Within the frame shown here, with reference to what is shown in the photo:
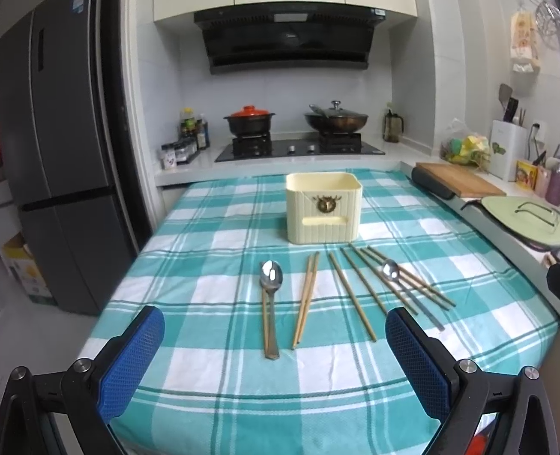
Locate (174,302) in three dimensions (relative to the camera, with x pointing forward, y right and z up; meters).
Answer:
(0.424, -0.185, -0.131)

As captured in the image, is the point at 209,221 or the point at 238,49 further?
the point at 238,49

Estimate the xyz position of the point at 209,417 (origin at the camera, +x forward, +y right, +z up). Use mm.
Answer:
(241, -80, -219)

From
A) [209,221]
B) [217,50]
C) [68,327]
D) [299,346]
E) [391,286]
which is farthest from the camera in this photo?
[68,327]

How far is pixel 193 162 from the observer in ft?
3.695

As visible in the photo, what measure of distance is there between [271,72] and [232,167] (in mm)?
747

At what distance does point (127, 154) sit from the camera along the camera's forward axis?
87.7 cm

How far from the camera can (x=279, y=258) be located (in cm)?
53.5

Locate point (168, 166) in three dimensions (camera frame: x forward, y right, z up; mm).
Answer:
(1035, -474, 260)

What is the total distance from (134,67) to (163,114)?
1.113 ft

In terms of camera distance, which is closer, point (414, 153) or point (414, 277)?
point (414, 277)

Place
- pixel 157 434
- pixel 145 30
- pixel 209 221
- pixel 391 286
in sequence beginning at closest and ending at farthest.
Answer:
pixel 157 434 → pixel 391 286 → pixel 209 221 → pixel 145 30

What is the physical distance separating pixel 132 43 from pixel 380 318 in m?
1.142

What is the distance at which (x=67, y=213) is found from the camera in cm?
97.7

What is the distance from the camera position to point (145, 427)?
0.215 meters

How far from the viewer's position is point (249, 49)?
1.138 metres

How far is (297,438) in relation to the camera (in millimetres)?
218

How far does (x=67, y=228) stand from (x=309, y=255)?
48.31 inches

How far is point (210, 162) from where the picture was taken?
3.572 feet

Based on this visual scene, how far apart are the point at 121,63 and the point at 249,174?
2.245ft

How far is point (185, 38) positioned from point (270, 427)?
173.1 centimetres

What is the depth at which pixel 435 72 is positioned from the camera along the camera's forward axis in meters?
0.901

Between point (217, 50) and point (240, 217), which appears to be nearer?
point (240, 217)
